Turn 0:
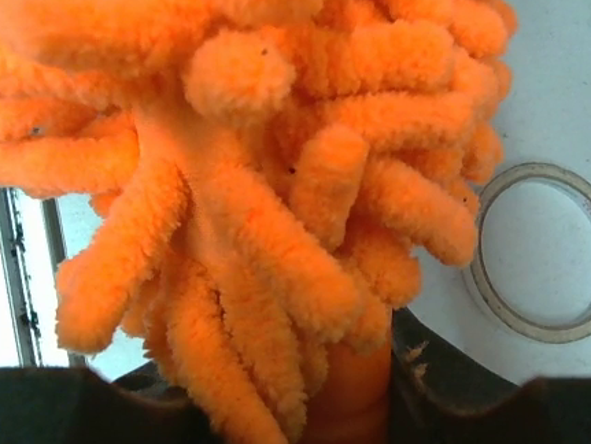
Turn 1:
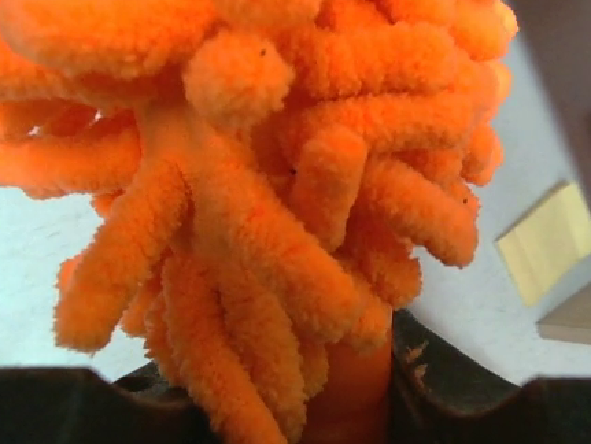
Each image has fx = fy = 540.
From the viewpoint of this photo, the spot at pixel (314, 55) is 7.0cm away.
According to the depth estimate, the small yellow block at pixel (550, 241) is 34.6cm from the camera.
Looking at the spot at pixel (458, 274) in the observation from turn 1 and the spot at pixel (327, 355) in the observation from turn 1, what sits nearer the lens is the spot at pixel (327, 355) in the observation from turn 1.
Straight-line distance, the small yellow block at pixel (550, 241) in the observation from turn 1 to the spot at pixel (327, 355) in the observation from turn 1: 31.0cm.
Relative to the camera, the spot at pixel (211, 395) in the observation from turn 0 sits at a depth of 7.1cm.
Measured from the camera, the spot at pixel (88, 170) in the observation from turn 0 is 7.7cm away.
